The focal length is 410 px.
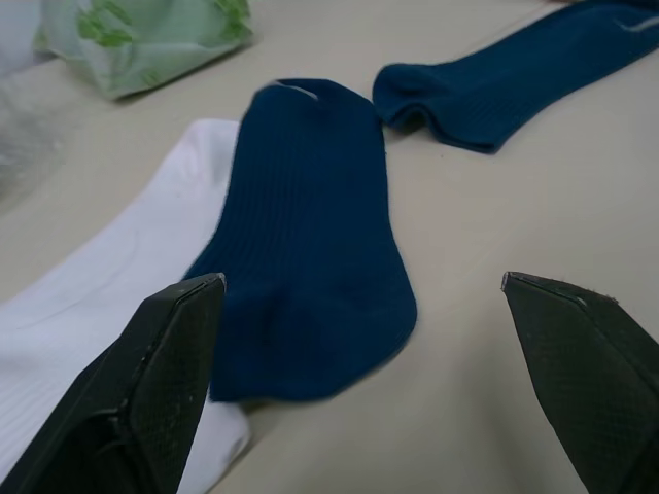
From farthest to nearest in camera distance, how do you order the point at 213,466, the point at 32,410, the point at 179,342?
the point at 32,410 > the point at 213,466 > the point at 179,342

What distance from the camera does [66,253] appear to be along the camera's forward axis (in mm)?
217

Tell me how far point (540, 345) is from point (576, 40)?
0.839 feet

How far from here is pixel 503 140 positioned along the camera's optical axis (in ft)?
0.681

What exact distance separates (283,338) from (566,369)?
8.7cm

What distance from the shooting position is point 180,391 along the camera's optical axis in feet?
0.234

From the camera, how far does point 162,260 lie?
0.617 ft

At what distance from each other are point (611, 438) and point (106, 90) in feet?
1.300

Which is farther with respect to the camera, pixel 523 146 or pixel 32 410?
pixel 523 146

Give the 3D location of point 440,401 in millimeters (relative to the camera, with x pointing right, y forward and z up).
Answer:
(33, 121, -47)

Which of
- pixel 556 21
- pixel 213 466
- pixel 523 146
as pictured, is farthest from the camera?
pixel 556 21

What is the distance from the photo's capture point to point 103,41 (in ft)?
1.025

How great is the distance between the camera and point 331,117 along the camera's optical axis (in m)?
0.232

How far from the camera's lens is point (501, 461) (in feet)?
0.307

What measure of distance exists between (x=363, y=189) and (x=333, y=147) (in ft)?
0.113

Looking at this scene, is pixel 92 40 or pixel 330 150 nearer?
pixel 330 150

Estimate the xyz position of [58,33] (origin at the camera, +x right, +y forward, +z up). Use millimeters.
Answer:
(-251, 378, 197)

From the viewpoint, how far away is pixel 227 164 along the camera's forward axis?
0.764 ft

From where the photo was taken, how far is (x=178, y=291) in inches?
3.22

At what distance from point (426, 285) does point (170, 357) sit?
109mm

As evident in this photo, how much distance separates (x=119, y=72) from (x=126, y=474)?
0.339 metres

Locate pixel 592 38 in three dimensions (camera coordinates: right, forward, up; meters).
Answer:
(0.167, 0.254, 0.130)

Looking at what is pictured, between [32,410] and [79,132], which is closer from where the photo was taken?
[32,410]
